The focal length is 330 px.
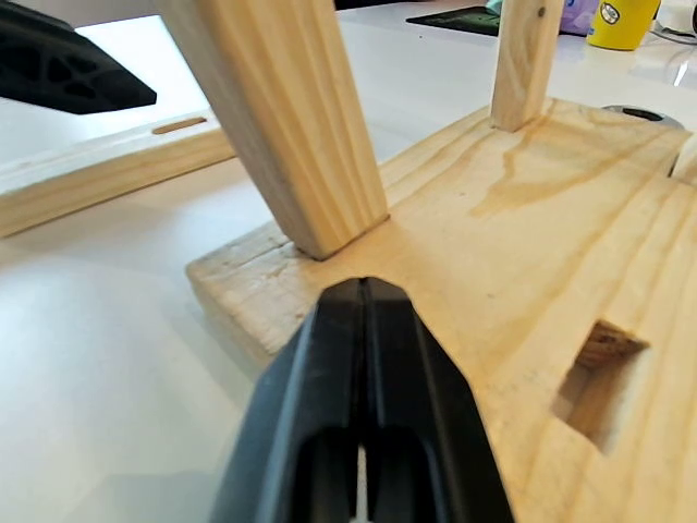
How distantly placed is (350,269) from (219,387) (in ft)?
0.197

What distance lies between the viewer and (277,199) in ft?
0.371

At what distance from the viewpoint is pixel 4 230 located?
173 millimetres

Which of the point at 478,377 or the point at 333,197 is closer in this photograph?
the point at 478,377

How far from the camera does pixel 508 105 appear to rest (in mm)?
186

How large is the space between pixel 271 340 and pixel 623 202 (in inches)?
5.80

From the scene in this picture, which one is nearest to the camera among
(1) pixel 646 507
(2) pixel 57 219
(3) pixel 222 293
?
(1) pixel 646 507

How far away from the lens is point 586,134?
178 millimetres

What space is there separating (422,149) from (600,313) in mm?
120

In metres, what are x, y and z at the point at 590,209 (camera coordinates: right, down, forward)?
(0.094, -0.027, 0.132)

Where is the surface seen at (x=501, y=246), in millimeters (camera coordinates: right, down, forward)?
(54, -11, 121)

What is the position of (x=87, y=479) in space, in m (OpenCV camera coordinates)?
(-0.078, 0.059, 0.096)

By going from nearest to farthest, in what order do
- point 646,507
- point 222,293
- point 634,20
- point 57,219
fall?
point 646,507
point 222,293
point 57,219
point 634,20

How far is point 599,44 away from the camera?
1.476ft

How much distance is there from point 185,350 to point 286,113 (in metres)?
0.090

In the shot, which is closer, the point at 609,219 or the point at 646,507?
the point at 646,507

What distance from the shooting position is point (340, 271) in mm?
113

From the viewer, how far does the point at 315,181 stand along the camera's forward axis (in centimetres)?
10.8

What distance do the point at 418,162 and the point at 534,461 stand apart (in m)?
0.137

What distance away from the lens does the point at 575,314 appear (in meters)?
0.097

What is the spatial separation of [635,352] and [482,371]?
4.5 cm

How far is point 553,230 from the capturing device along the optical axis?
12.5 centimetres

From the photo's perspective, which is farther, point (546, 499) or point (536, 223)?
point (536, 223)
